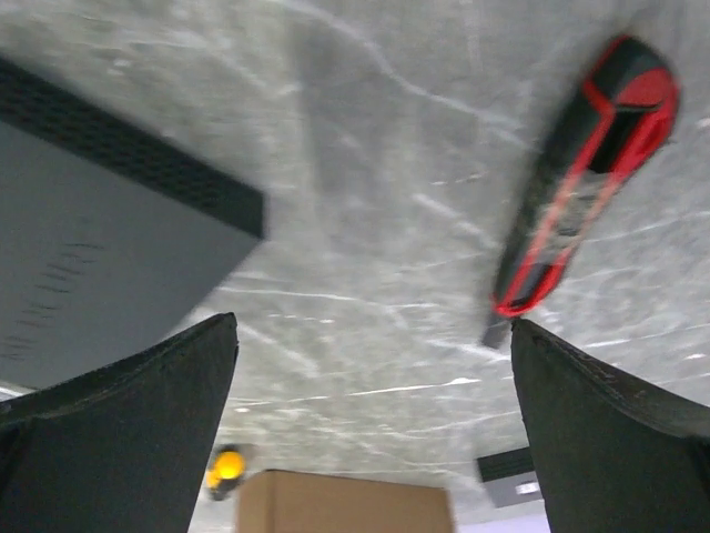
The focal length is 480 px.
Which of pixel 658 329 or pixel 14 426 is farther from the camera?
pixel 658 329

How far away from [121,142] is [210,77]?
3.6 centimetres

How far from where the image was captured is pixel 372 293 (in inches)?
10.16

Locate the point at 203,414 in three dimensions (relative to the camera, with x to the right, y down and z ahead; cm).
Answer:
(-3.9, 3.9, 12.8)

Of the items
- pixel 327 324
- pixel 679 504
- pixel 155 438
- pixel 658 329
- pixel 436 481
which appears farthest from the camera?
pixel 436 481

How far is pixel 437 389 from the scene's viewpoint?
36.2cm

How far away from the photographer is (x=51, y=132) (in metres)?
0.146

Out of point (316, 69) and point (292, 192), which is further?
point (292, 192)

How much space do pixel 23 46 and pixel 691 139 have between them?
244 millimetres

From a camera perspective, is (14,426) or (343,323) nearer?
(14,426)

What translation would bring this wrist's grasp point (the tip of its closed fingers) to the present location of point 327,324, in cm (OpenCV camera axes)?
(-2.1, 1.5, 12.8)

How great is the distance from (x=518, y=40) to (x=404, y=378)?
0.794 feet

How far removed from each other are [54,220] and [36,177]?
19mm

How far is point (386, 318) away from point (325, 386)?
90mm

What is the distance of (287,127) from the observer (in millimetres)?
175

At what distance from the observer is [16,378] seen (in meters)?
0.245

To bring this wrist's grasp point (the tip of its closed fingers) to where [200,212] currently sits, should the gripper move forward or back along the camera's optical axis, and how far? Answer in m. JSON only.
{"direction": "forward", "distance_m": 0.020}

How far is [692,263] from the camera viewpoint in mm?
263

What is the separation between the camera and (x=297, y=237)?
8.61 inches

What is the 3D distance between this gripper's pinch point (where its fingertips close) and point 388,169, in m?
0.073

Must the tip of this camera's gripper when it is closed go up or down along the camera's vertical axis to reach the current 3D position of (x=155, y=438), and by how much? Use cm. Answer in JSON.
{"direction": "down", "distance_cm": 1.7}

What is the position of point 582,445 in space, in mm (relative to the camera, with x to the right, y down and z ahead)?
(44, 35, 89)

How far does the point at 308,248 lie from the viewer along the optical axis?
225 millimetres

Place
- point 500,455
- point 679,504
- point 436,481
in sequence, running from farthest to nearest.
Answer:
point 436,481 → point 500,455 → point 679,504

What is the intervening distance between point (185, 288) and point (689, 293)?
0.296 m

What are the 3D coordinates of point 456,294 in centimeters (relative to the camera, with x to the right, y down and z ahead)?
(5.7, 1.6, 26.5)

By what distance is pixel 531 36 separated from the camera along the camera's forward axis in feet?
0.504
